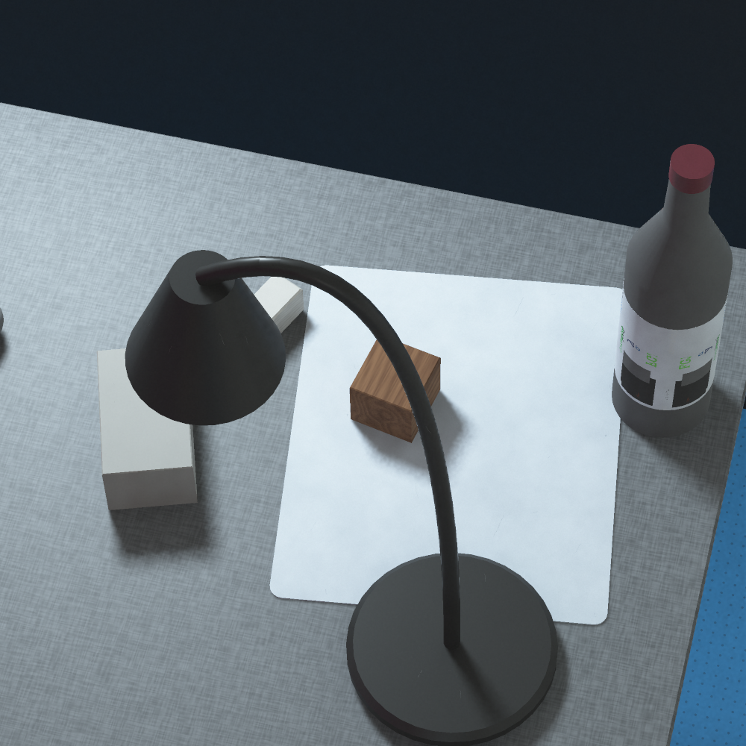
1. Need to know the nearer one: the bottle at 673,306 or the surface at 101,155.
the bottle at 673,306
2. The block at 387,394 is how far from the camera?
2.12 m
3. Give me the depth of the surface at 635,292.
2.01 m
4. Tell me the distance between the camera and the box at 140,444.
2.09 m
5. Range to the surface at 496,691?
2.02 m
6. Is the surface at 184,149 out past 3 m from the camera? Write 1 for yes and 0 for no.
0
